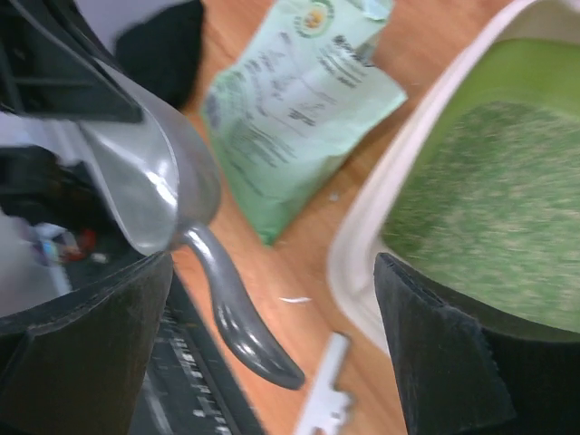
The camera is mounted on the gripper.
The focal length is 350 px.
- distance gripper fingertips→the light green bag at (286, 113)?
(A) 39.4 centimeters
(B) 26.2 centimeters
- (B) 26.2 centimeters
- Give me the fingertip distance to the silver scoop.
(A) 10.9 centimeters
(B) 41.2 centimeters
(C) 80.0 centimeters
(D) 21.2 centimeters
- (A) 10.9 centimeters
